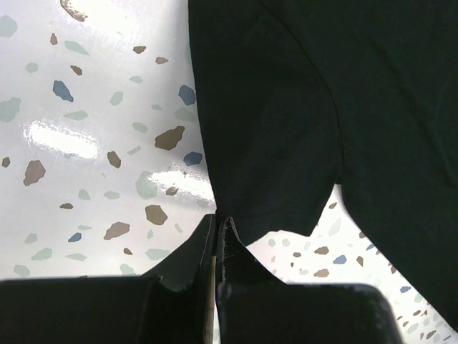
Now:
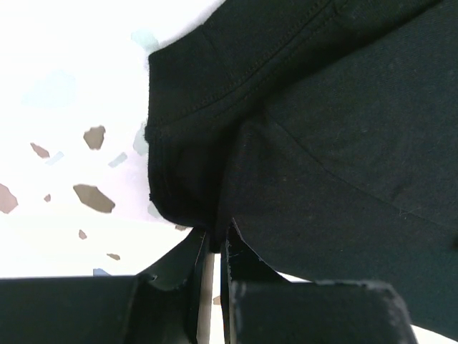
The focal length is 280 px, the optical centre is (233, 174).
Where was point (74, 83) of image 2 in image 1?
out of view
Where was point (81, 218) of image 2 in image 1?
[56, 22]
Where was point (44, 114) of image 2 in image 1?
out of view
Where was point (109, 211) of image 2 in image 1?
[83, 20]
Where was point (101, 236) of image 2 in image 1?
[70, 45]
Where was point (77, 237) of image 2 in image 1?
[48, 41]
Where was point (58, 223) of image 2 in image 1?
[34, 22]
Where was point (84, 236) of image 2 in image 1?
[55, 42]
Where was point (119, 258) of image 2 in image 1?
[81, 72]
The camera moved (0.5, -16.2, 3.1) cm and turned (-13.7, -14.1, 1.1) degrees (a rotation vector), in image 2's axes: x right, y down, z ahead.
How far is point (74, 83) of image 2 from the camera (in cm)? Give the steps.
In image 1: out of view, so can't triangulate
Estimated depth ~ 11.0 cm
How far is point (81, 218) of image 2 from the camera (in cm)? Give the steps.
In image 1: (56, 22)
Lens distortion: small
Without the rotation = (56, 22) rotated by (13.7, 14.1, -1.1) degrees = (117, -49)
Shift in y = -49 - 218 = -267 px
Pixels from centre = -49 - 174 = -223 px
Depth = (focal length * move down - pixels from centre * move ahead) / shift = (280 * (-16.2) - (-223) * 3.1) / (-267) = (-4536 - (-691.3)) / (-267) = -3844.7 / (-267) = 14.4 cm
